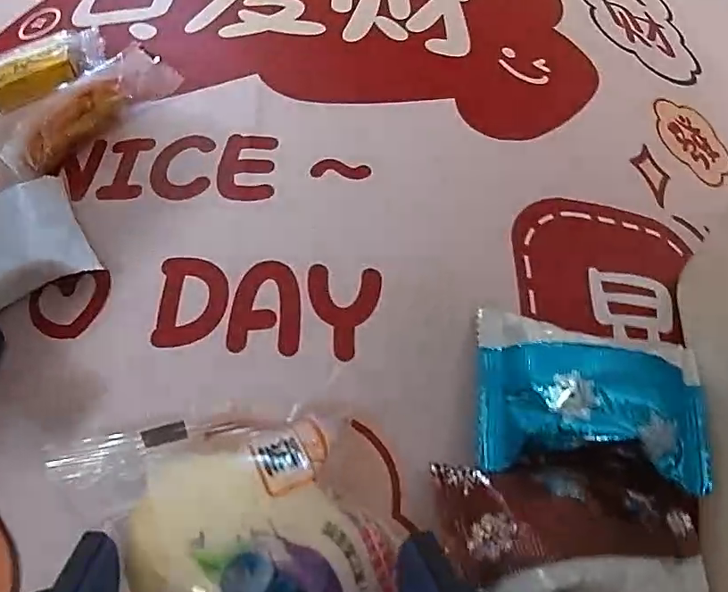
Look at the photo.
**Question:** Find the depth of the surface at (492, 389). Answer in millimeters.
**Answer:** 149 millimeters.

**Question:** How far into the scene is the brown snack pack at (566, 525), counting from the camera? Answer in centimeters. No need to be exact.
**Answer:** 12 centimeters.

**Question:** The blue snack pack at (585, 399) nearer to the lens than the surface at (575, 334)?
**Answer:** Yes.

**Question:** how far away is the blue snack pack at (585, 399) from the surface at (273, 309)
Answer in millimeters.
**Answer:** 95 millimeters.

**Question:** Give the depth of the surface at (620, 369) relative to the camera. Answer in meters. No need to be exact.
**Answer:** 0.14 meters.

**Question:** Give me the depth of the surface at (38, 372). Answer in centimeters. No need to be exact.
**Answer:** 15 centimeters.

